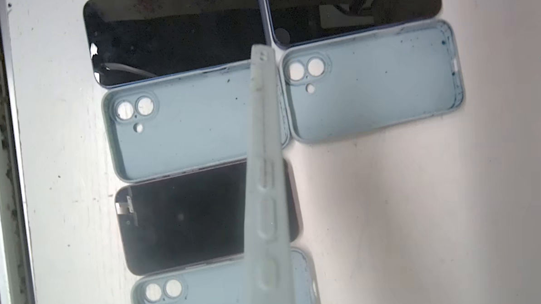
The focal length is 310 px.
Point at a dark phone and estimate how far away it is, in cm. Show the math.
Position in the image: (179, 215)
Opposite edges: (178, 176), (196, 262)
Size in the image = sqrt((196 - 178)^2 + (262 - 176)^2) = 88 px
True size: about 7.0 cm
Distance from the camera = focal length * true size / size in the image = 310 * 7.0 / 88 = 24.7 cm
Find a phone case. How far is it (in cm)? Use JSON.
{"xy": [389, 80], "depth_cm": 26.5}
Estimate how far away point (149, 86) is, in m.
0.26
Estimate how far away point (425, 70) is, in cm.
26.5
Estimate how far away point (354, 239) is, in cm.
26.5
